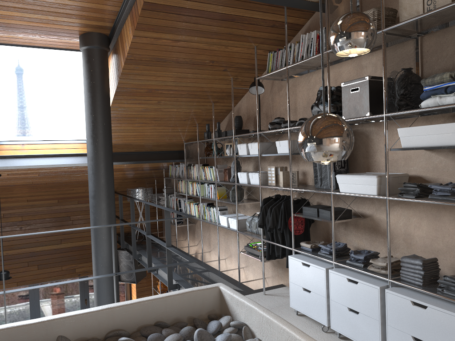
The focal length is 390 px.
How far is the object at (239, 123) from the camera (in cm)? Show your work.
Edge pixels: (238, 115), (239, 129)
Real size ≈ 17.6 cm
Apparent size = √((239 − 238)² + (129 − 115)²) = 14 px
Distance from the camera = focal length × real size ÷ apparent size = 390 × 17.6 ÷ 14 = 490.3 cm
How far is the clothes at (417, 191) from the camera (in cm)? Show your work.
Edge pixels: (399, 189), (432, 191)
Real size ≈ 23.2 cm
Apparent size = √((432 − 399)² + (191 − 189)²) = 33 px
Distance from the camera = focal length × real size ÷ apparent size = 390 × 23.2 ÷ 33 = 274.2 cm
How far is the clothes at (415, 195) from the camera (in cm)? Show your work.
Edge pixels: (398, 195), (428, 196)
Real size ≈ 21.0 cm
Apparent size = √((428 − 398)² + (196 − 195)²) = 30 px
Distance from the camera = focal length × real size ÷ apparent size = 390 × 21.0 ÷ 30 = 273.0 cm
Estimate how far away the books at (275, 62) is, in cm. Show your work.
Edge pixels: (284, 48), (269, 73)
Real size ≈ 30.8 cm
Apparent size = √((284 − 269)² + (73 − 48)²) = 29 px
Distance from the camera = focal length × real size ÷ apparent size = 390 × 30.8 ÷ 29 = 414.2 cm
